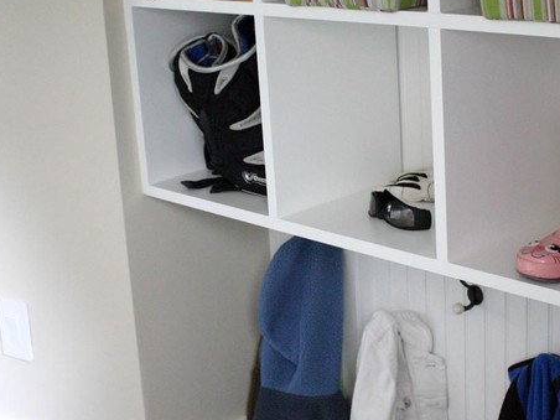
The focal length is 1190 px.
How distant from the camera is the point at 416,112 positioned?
204 centimetres

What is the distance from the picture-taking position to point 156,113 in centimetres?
213

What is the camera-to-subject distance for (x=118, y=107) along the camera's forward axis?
6.89 feet

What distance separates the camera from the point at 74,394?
7.75ft

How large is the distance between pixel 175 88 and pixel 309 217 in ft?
1.30

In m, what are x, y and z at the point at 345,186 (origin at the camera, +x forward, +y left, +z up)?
(2.01, -0.11, 0.04)

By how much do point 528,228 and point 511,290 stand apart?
22 cm

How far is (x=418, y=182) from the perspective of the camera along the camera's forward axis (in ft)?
6.30

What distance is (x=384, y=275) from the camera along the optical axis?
2.21 metres

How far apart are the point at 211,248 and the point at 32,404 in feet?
1.71

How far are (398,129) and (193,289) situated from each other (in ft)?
1.69

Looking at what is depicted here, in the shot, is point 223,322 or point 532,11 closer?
point 532,11

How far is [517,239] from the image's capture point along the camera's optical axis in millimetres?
1760

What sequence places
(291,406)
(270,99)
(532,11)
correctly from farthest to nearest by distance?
(291,406)
(270,99)
(532,11)

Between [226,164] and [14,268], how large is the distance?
568 millimetres

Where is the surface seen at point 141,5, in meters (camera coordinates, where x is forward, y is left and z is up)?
(2.04, 0.24, 0.35)

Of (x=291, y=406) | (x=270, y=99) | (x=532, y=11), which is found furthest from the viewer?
(x=291, y=406)

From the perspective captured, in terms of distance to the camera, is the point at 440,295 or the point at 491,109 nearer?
the point at 491,109

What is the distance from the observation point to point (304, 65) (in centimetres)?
191

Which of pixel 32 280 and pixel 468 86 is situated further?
pixel 32 280

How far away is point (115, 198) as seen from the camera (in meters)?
2.14

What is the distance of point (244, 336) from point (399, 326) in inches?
14.4

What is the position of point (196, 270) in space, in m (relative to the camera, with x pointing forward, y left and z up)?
(2.29, 0.16, -0.12)
